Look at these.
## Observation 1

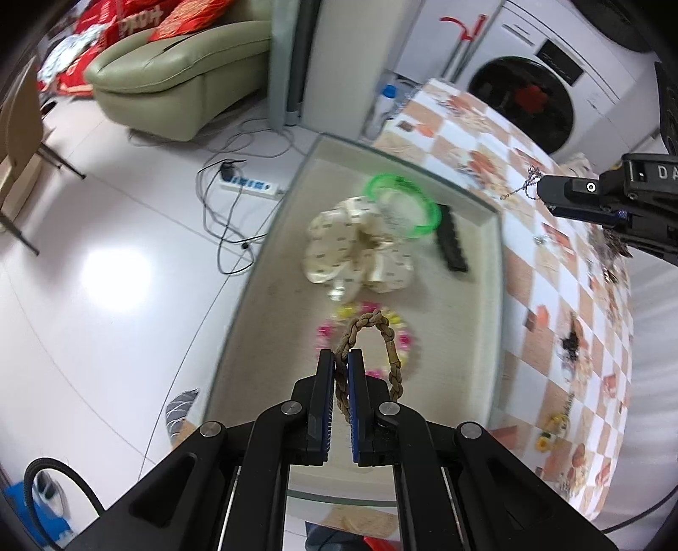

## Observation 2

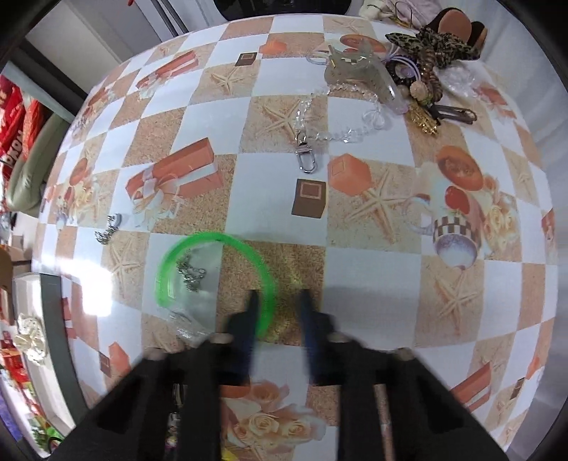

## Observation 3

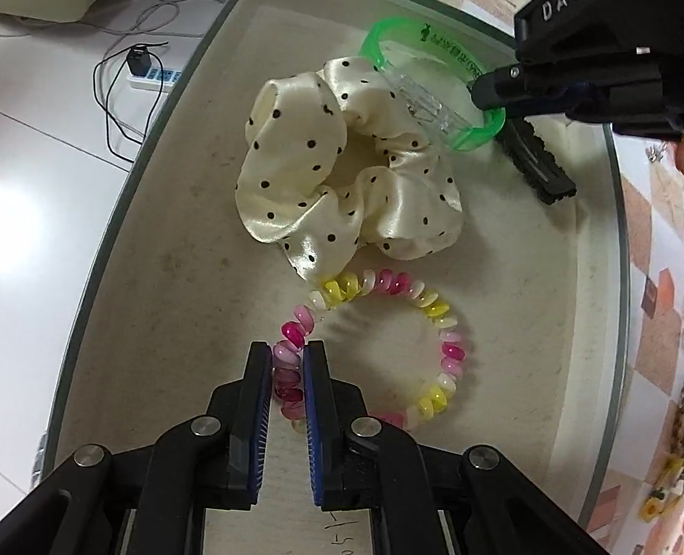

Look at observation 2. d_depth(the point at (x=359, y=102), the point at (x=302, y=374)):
0.025 m
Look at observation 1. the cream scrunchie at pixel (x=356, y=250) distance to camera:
0.195 m
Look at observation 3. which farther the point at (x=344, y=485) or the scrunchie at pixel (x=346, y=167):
the scrunchie at pixel (x=346, y=167)
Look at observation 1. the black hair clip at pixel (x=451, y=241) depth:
0.247 m
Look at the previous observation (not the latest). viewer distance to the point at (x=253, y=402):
0.121 m
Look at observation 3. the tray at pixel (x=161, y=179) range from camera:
0.121 m
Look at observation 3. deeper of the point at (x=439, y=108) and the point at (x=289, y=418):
the point at (x=439, y=108)
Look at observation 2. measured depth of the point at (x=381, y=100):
0.142 m
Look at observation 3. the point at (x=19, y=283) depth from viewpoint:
0.575 m
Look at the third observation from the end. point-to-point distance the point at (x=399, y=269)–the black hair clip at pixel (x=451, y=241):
0.086 m
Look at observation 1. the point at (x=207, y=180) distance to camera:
0.833 m
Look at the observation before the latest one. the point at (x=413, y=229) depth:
0.126 m
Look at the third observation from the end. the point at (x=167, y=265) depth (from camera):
0.718 m
